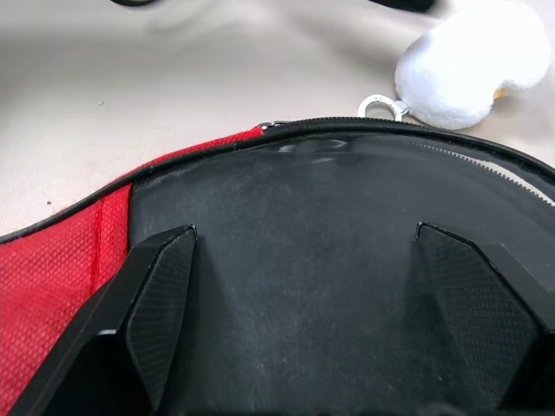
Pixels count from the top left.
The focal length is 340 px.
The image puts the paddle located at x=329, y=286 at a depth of 10.0 cm.
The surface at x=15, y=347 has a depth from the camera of 7.8 cm.
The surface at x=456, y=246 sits 8.3 cm from the camera.
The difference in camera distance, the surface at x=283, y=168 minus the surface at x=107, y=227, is 2.2 cm.
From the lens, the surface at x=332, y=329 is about 9.2 cm away.
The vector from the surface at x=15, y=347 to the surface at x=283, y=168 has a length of 9.1 cm.
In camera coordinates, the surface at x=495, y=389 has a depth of 6.6 cm.
